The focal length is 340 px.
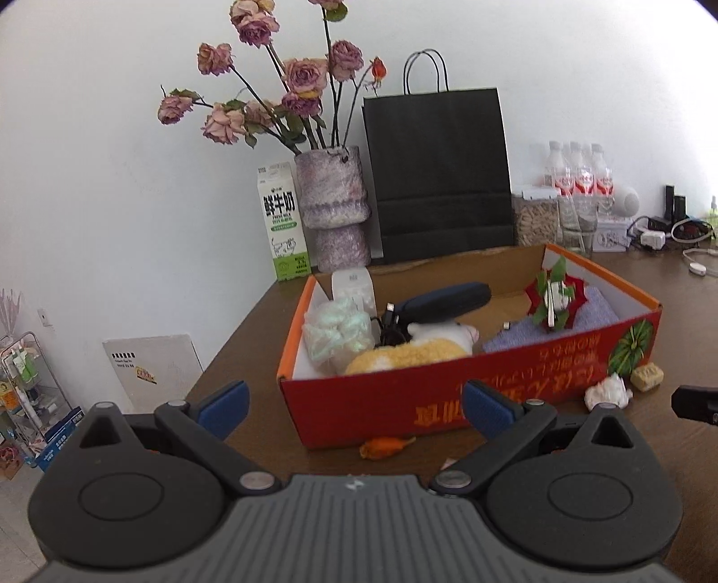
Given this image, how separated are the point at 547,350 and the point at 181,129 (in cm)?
85.4

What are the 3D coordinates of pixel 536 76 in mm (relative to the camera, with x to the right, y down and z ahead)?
(404, -505, 550)

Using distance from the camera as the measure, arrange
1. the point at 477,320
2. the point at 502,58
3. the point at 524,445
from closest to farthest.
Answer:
1. the point at 524,445
2. the point at 477,320
3. the point at 502,58

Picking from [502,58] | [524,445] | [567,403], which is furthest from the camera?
[502,58]

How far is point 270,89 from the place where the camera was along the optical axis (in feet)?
2.028

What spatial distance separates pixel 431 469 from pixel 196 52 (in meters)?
0.923

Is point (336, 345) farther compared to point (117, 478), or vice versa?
point (336, 345)

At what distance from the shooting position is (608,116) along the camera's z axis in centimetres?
55.4

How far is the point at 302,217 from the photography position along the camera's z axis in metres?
0.646

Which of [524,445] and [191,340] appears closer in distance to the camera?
[524,445]

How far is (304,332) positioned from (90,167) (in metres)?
0.955

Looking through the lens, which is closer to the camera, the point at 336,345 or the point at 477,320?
the point at 336,345

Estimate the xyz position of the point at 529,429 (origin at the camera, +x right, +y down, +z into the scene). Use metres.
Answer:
(0.046, 0.035, 0.076)

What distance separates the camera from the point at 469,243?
0.606 metres

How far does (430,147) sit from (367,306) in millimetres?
378

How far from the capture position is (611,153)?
0.589 metres

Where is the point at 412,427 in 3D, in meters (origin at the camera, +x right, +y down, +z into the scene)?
(0.041, 0.094, 0.233)

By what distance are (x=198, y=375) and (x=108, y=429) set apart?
0.983 meters

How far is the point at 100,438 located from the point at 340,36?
78.4 centimetres

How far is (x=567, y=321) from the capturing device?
26.6 cm

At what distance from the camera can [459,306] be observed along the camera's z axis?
299 millimetres

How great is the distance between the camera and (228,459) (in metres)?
0.065

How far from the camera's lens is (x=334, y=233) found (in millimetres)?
629
